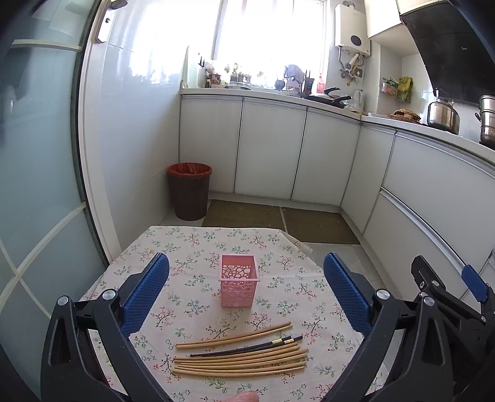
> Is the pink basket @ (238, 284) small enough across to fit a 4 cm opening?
no
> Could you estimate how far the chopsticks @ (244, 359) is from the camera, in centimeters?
~26.0 cm
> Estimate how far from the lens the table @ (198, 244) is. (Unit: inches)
~21.4 in
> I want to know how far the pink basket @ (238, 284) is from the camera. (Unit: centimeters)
~33.6 cm
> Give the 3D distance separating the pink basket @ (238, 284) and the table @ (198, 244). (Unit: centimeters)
~24.6 cm
